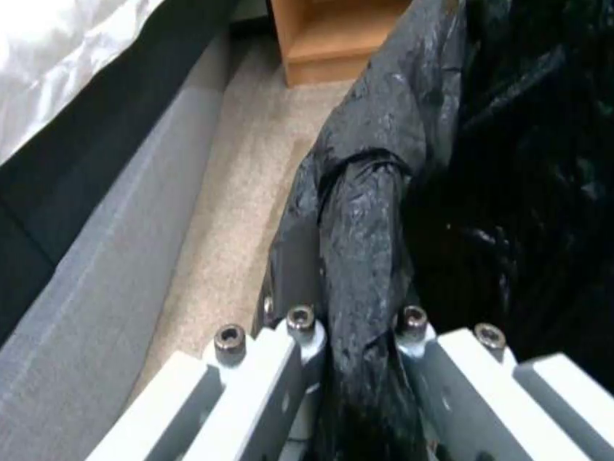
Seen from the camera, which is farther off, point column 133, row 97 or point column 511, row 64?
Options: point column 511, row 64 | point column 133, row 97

point column 133, row 97

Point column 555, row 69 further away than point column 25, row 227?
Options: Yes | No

No

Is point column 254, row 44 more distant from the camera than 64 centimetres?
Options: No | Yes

Yes

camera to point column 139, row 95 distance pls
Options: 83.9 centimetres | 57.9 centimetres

57.9 centimetres

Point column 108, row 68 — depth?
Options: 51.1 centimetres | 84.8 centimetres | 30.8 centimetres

51.1 centimetres

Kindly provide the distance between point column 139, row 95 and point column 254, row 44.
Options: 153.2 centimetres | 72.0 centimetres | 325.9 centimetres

72.0 centimetres

